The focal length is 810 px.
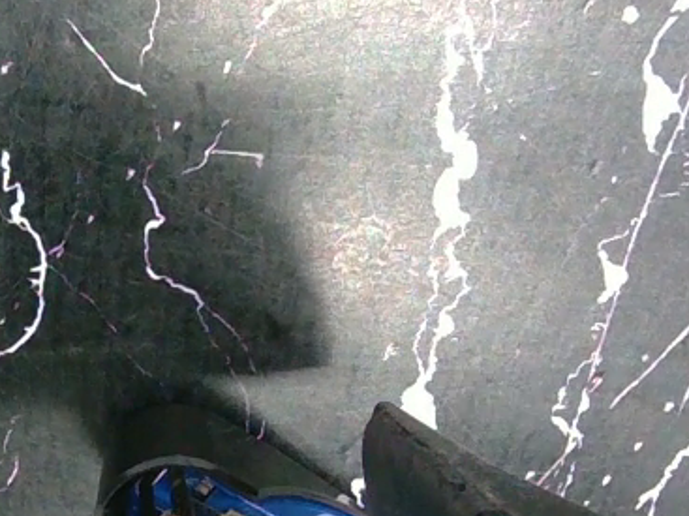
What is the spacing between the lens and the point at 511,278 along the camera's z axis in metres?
0.17

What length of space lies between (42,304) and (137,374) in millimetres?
24

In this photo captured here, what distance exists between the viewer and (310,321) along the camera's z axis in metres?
0.16

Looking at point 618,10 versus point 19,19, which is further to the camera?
point 618,10

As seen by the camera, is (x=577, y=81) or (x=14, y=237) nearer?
(x=14, y=237)

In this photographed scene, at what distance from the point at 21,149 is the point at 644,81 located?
0.11 m

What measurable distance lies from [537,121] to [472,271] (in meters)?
0.03

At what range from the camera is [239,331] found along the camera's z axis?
0.16 meters

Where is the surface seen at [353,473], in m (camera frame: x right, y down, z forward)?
(0.002, 0.047, 0.178)

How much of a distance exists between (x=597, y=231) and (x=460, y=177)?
1.26 inches

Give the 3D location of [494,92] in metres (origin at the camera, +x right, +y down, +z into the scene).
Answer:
(0.025, -0.029, 0.153)

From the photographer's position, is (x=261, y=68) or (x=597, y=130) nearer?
(x=261, y=68)

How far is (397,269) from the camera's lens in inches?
6.35

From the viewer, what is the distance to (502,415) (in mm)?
183

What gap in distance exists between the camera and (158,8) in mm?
130

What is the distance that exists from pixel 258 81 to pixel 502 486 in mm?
76

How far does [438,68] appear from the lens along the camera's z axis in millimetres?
148

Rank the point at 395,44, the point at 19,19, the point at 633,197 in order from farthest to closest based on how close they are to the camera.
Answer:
the point at 633,197 → the point at 395,44 → the point at 19,19

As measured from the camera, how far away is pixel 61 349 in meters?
0.15

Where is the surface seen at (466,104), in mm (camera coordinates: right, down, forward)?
(20, -27, 152)

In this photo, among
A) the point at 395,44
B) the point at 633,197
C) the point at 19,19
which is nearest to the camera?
the point at 19,19

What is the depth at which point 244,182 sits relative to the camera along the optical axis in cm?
14.6

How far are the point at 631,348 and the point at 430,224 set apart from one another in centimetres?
5.7
